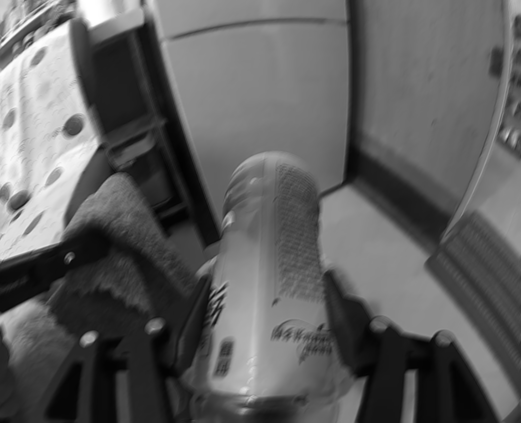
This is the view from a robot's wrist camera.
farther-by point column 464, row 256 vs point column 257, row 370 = 48.1 centimeters
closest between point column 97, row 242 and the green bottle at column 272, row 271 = the green bottle at column 272, row 271
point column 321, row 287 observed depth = 9.9 centimeters
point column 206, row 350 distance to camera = 7.9 centimeters
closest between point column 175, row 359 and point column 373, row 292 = point column 175, row 359
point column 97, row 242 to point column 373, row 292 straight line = 63.4 centimeters
